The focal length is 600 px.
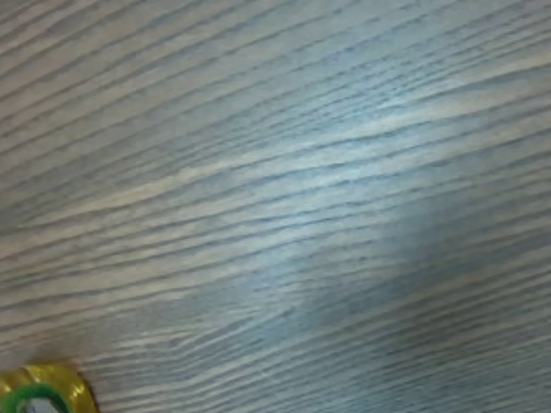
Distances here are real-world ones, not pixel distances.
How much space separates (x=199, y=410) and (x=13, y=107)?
16.8 cm

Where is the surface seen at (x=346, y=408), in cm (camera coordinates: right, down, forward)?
(3.2, 8.9, 26.1)

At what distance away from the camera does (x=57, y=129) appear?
286 millimetres

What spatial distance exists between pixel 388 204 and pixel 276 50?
85 mm

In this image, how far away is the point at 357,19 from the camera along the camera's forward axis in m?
0.26

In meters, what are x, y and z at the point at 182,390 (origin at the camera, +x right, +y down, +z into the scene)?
(-0.042, 0.084, 0.276)

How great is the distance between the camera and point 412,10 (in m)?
0.26

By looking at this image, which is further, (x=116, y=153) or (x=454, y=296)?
(x=116, y=153)

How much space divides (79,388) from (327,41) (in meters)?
0.19

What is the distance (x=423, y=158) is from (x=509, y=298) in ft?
0.23

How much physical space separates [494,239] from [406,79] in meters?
0.08

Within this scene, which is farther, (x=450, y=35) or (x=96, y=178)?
(x=96, y=178)

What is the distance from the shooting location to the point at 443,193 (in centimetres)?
25.3

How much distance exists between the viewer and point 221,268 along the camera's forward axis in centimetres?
27.2

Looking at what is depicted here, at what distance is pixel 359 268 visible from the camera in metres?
0.26

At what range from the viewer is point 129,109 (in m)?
0.28

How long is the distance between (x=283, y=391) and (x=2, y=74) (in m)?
0.20

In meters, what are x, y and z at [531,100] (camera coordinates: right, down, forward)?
(0.108, -0.045, 0.245)

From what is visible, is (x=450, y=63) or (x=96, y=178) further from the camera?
(x=96, y=178)

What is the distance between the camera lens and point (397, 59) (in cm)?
25.6

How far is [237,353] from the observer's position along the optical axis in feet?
0.89
